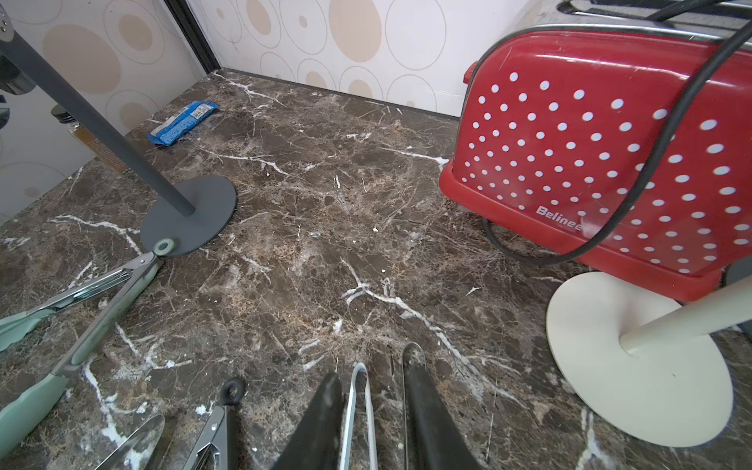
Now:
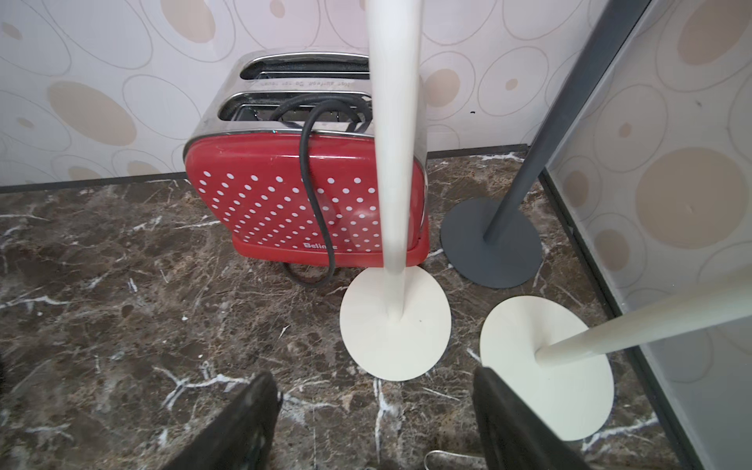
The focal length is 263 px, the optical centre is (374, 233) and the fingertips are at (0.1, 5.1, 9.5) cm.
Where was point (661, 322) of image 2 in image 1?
out of view
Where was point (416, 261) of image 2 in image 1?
[681, 294]
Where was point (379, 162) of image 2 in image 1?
out of view
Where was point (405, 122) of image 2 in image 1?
out of view
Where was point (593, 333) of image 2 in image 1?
out of view
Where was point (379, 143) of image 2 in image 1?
out of view
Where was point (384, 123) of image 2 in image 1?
out of view
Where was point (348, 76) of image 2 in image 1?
out of view
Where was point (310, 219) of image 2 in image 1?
[594, 176]
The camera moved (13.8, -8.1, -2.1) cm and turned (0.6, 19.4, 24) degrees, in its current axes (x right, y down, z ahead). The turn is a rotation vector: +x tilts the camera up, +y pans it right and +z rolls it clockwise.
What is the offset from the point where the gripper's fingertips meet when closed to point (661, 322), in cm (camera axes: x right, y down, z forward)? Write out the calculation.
Same point in image 1: out of view, so can't triangulate
Depth by eye: about 16.2 cm
Right of the camera: about 17.8 cm
Down from the camera: about 5.1 cm
From the fingertips = (right, down, depth) - fingertips = (17.8, 5.1, 16.2) - (0.1, 5.1, 9.5) = (17.7, 0.0, 6.7) cm
Is that point where the fingertips would close? no
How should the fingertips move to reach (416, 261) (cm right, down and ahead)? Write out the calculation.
Same point in image 1: (681, 294)
Lens distortion: small
Corrected for the turn = (681, 294) rotated by (-0.6, -19.4, -24) degrees = (526, 199)
Shift in x = 526 - 416 = 110 px
Pixels from centre = 526 - 374 = 152 px
Depth = (focal length * move right - pixels from centre * move ahead) / shift = (263 * 13.8 - 152 * (-2.1)) / 110 = (3629.4 - (-319.2)) / 110 = 3948.6 / 110 = 35.9 cm
Right of the camera: about 5.7 cm
Down from the camera: about 3.5 cm
From the fingertips = (right, down, depth) - fingertips = (5.7, 3.5, 35.9) - (0.1, 5.1, 9.5) = (5.6, -1.6, 26.4) cm
Is that point where the fingertips would close? no
